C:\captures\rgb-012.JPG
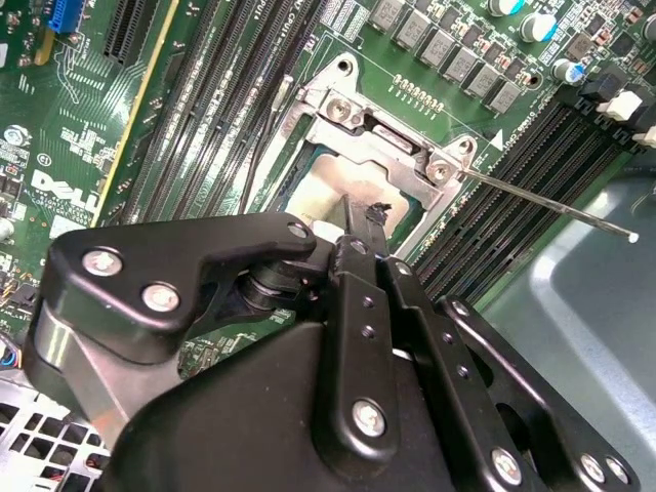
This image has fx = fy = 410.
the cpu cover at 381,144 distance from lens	0.15m
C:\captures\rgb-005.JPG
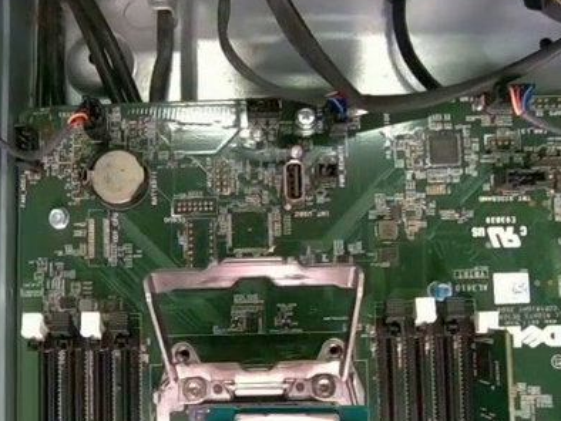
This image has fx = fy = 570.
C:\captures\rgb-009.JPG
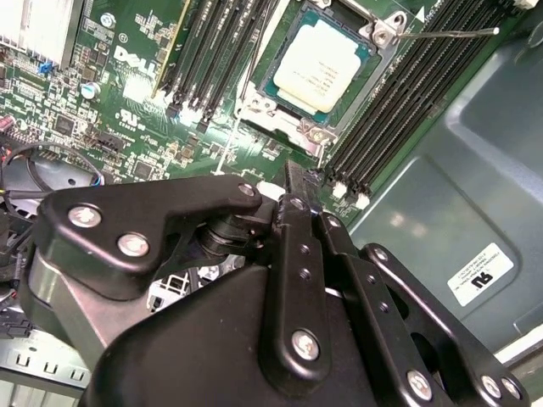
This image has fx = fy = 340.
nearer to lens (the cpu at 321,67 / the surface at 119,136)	The cpu at 321,67
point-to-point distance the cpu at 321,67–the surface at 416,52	0.06m
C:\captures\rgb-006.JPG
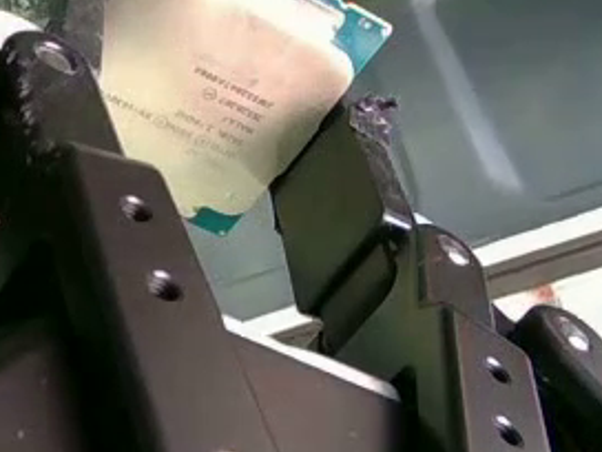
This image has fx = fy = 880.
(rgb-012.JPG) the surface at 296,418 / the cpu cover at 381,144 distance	0.11m
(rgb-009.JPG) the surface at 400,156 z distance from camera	0.24m
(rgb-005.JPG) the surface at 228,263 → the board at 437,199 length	0.08m
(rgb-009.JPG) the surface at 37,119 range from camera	0.23m
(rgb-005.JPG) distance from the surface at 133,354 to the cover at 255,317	0.05m
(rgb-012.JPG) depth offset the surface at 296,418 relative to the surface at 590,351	-0.08m
